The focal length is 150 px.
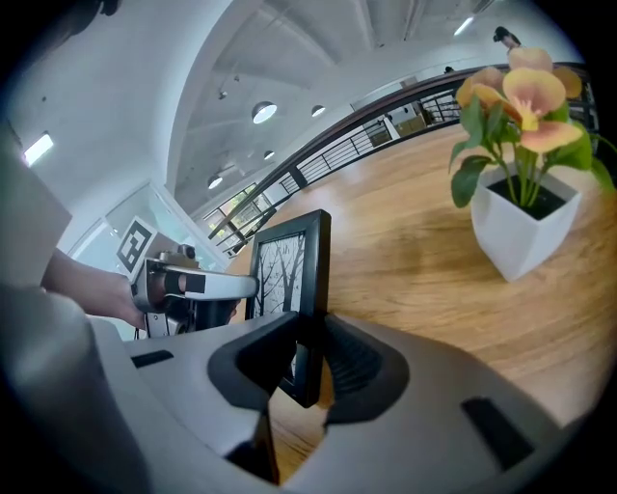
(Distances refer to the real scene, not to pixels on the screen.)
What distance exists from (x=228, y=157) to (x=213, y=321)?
558.8cm

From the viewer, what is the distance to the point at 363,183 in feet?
1.218

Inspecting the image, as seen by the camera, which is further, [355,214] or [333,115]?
[333,115]

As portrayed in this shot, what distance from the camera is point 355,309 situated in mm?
132

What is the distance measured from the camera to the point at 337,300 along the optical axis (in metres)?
0.151

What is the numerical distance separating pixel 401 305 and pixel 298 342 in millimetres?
92

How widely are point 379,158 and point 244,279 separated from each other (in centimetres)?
60.1

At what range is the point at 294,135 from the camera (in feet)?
15.906

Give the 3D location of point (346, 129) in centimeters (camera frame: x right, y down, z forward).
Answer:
(19.7, -60.8, 66.0)

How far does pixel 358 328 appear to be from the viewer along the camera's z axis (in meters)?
0.077

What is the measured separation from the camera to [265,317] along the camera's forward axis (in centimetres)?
9.1

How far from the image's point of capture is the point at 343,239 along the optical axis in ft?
0.760

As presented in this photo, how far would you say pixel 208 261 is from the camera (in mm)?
2425

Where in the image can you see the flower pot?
(521, 203)

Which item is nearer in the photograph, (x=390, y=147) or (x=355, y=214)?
(x=355, y=214)

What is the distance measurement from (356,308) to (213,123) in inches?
178.37

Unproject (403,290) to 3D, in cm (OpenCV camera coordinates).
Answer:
(8.5, 4.5, 11.6)

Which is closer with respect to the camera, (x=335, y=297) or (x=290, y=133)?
(x=335, y=297)
